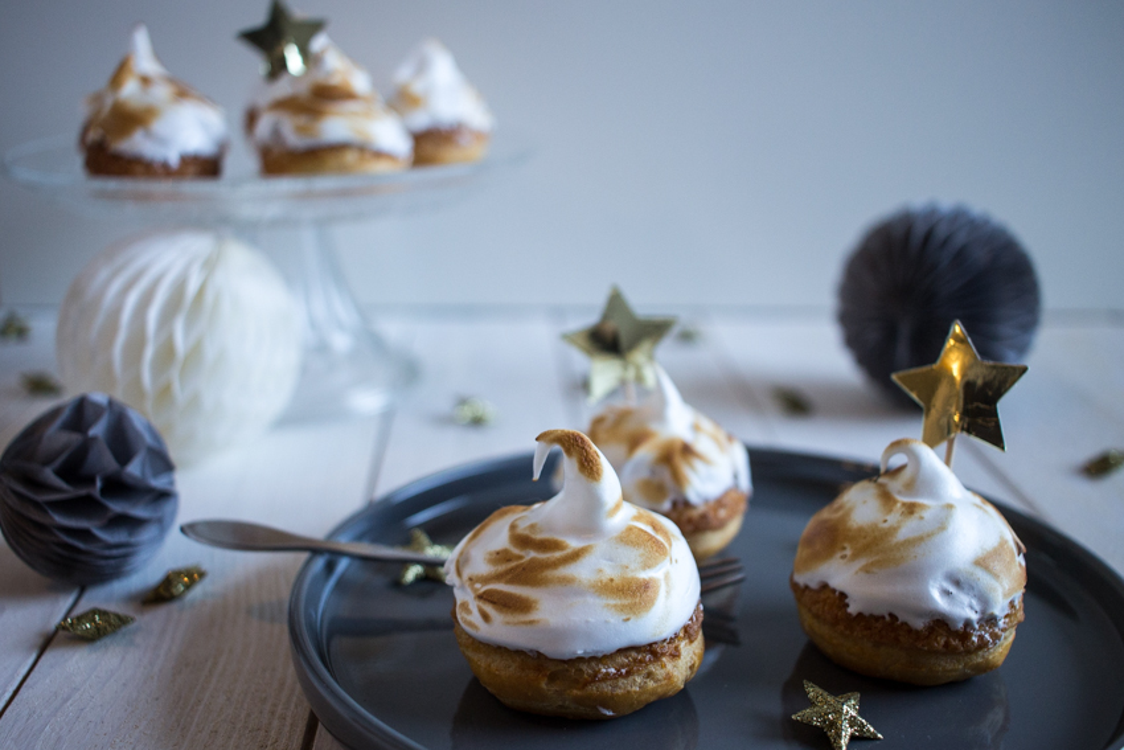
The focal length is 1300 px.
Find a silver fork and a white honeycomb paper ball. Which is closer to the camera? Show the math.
Silver fork: pixel (382, 552), depth ≈ 40.3 cm
White honeycomb paper ball: pixel (185, 336), depth ≈ 50.4 cm
Comparison: 40.3 < 50.4
Closer to the camera: silver fork
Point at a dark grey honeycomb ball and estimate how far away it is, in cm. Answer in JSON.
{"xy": [936, 291], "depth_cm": 56.1}
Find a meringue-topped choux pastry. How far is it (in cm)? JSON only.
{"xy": [577, 597], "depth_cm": 33.9}
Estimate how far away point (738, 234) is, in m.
0.75
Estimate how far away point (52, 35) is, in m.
0.66
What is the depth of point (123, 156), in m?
0.51
